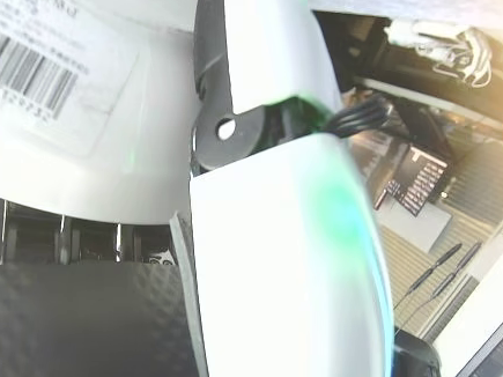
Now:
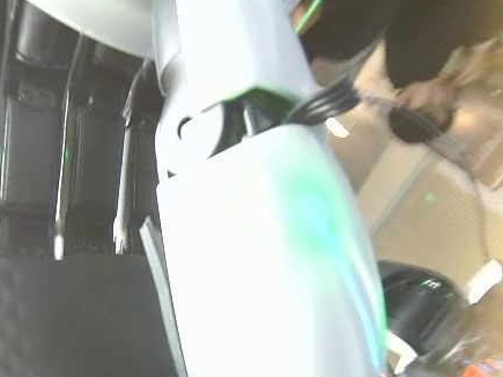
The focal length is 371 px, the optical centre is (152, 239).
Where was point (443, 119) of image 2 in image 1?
hidden
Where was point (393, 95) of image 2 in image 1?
hidden
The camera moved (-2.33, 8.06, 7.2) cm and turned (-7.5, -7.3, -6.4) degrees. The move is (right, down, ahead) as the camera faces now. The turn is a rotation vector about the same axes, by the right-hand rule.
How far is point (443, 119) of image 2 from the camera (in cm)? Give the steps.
Match in image 1: hidden, so can't triangulate
Depth: about 115.7 cm
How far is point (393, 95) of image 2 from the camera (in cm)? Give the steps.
Match in image 1: hidden, so can't triangulate
Depth: about 125.7 cm
